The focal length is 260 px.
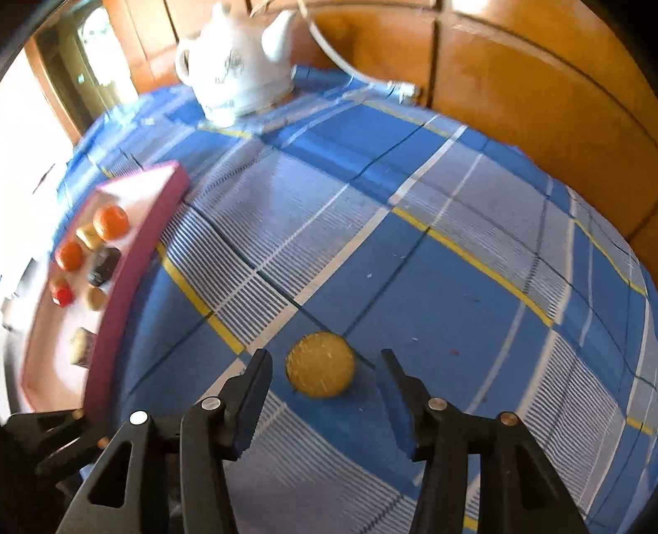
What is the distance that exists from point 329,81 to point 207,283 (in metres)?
0.397

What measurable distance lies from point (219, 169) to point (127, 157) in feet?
0.939

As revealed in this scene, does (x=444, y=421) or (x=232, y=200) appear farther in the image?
(x=232, y=200)

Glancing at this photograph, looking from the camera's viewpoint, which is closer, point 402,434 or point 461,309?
point 402,434

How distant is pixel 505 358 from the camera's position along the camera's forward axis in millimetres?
134

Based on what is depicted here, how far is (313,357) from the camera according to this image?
122 mm

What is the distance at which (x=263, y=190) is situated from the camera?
214 mm

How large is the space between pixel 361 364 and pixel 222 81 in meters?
0.360

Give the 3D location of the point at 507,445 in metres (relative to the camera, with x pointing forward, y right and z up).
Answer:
(0.048, 0.055, -0.053)

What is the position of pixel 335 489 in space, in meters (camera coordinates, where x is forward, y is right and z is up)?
(0.104, 0.005, -0.126)

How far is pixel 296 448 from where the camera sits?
11.8cm

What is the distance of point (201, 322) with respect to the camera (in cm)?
15.7

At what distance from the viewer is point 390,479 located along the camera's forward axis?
0.105 m

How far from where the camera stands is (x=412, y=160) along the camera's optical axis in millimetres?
230

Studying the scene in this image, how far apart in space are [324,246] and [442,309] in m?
0.094

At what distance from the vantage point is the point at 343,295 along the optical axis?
167 mm

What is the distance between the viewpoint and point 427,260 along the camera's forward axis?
0.175m

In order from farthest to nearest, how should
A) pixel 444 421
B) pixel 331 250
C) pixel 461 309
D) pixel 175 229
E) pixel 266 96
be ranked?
pixel 266 96 → pixel 175 229 → pixel 331 250 → pixel 461 309 → pixel 444 421

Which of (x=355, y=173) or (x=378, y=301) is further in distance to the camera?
(x=355, y=173)

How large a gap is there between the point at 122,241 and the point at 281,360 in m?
0.220

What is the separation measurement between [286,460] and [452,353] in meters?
0.121

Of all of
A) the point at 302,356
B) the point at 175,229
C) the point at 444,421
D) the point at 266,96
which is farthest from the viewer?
the point at 266,96

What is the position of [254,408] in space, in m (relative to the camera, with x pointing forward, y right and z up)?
(0.079, -0.027, -0.051)
